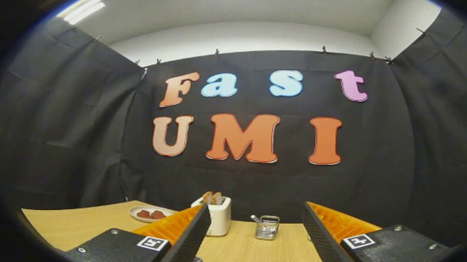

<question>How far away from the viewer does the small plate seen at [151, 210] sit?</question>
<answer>Approx. 34.4in.</answer>
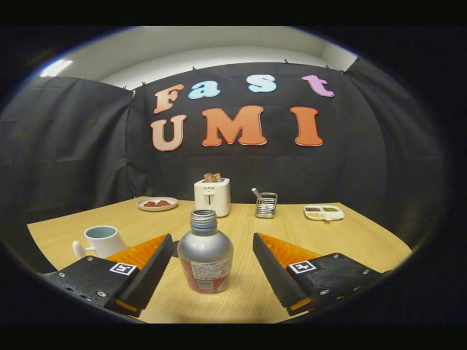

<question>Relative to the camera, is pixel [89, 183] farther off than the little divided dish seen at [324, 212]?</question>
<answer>Yep.</answer>
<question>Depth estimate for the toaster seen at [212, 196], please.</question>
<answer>Approx. 24.2in.</answer>
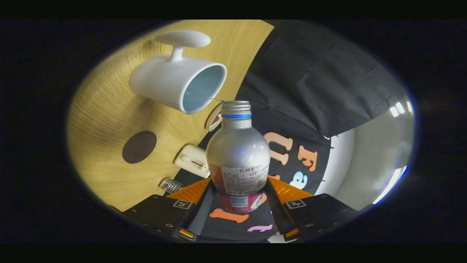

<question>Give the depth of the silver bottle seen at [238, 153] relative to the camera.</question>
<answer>Approx. 3.8in.</answer>
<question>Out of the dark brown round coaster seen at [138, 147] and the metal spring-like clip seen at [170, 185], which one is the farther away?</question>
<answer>The metal spring-like clip.</answer>
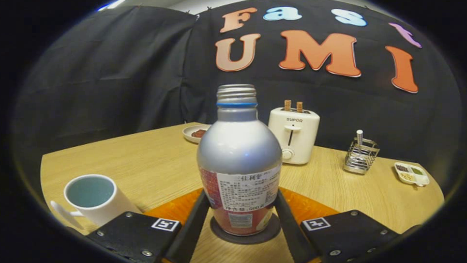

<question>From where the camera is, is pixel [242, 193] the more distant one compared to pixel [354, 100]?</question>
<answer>Nope.</answer>
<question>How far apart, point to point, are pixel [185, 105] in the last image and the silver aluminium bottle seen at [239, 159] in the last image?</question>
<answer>Approx. 38.1in.</answer>
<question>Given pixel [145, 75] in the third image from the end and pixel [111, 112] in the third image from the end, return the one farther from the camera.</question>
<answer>Pixel [145, 75] in the third image from the end.</answer>
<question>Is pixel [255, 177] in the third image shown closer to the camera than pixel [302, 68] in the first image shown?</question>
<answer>Yep.</answer>
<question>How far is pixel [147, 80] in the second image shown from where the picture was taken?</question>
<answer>Approx. 41.7in.</answer>
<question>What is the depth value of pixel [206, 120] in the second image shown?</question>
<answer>Approx. 37.9in.</answer>
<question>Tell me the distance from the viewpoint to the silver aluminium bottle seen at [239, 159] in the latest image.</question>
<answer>Approx. 3.7in.</answer>
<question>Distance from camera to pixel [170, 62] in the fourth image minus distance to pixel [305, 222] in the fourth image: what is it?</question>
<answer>Approx. 31.4in.</answer>
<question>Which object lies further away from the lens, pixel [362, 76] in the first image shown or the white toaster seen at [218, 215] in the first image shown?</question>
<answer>Pixel [362, 76] in the first image shown.</answer>
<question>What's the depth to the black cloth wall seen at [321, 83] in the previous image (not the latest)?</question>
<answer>Approx. 23.4in.</answer>
